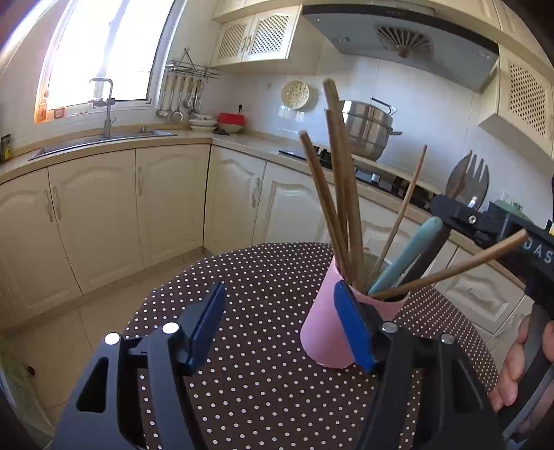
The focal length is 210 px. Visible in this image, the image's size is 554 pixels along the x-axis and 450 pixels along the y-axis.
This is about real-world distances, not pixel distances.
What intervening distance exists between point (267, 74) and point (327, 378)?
1785 millimetres

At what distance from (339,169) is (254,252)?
0.857 feet

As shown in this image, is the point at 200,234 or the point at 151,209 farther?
the point at 200,234

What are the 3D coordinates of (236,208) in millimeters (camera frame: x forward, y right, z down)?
(1068, -217, -117)

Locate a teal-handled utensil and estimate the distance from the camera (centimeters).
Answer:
[409,256], 12.0 centimeters

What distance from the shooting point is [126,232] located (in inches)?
33.25

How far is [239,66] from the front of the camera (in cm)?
117.3

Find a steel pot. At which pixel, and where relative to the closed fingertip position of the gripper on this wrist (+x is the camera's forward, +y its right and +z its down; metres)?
(367, 132), offset (0.655, 0.380, -0.461)

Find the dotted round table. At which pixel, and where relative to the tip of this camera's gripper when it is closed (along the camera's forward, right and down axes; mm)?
(263, 277), offset (172, -22, 32)

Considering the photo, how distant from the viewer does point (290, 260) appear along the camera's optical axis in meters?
0.36

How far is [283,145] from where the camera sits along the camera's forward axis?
46.53 inches

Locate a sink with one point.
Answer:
(100, 138)

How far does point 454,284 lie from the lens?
53.2 centimetres

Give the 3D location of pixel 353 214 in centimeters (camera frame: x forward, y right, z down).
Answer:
(12.8, 4.7, -1.1)

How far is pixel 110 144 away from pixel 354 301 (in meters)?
0.97

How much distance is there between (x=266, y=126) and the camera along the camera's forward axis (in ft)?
4.91

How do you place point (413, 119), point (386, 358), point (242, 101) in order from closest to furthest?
1. point (386, 358)
2. point (413, 119)
3. point (242, 101)

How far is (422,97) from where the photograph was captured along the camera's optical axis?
2.628ft

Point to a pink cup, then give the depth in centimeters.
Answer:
(325, 332), 17.8 centimeters

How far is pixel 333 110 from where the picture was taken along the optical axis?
104 mm

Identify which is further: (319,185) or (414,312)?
(414,312)

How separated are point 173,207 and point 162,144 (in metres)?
0.35
